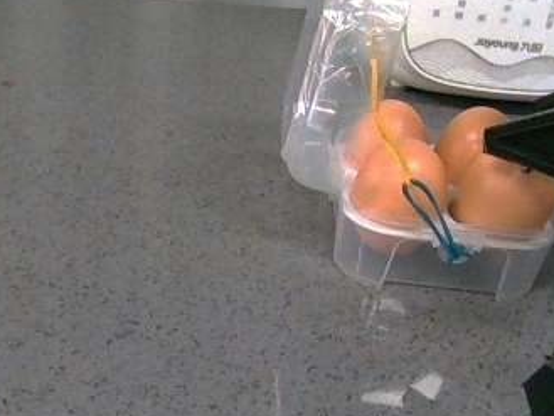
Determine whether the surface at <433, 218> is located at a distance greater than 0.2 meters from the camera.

Yes

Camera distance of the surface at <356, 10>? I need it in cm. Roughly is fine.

28 centimeters

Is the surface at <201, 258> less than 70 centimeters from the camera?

Yes

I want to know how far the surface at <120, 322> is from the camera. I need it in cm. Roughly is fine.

28 centimeters

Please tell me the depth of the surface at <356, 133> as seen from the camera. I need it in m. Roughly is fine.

0.33 meters

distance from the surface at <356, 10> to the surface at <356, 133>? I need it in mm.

65 millimeters

